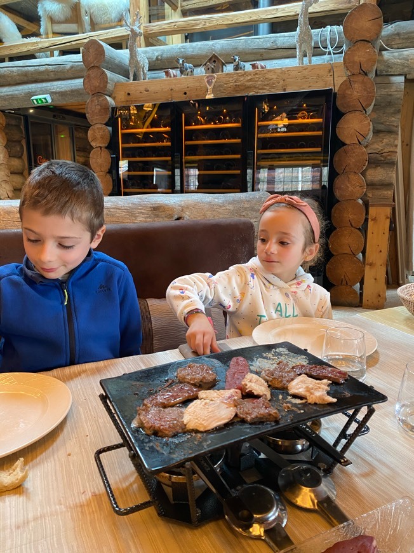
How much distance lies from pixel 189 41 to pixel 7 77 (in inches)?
124

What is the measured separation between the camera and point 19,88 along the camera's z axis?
6.11 metres

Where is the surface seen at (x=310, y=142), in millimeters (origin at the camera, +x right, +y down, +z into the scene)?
(1225, -1584, 4555)

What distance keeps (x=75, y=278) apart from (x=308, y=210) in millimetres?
1027

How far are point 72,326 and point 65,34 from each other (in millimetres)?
7833

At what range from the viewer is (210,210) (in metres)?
2.87

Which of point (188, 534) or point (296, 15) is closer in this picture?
point (188, 534)

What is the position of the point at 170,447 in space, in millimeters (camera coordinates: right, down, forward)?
(-57, 266, 600)

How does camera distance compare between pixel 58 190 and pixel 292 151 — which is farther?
pixel 292 151

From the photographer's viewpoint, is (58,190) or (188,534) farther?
(58,190)

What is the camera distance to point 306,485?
66 centimetres

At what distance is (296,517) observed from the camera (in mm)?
624

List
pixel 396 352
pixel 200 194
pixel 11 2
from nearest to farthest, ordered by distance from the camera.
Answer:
pixel 396 352, pixel 200 194, pixel 11 2

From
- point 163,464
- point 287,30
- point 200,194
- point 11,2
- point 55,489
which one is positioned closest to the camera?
point 163,464

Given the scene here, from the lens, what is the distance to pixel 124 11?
21.2ft

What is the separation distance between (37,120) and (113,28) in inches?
82.0

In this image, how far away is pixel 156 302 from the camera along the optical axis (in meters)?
2.00

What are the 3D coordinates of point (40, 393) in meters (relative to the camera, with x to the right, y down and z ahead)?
(-0.41, 0.29, 0.95)

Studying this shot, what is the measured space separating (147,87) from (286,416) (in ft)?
17.3

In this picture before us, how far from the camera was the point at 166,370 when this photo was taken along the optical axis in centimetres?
87

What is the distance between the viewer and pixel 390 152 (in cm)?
460

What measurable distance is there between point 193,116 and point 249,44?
150 cm

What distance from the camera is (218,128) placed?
4953mm
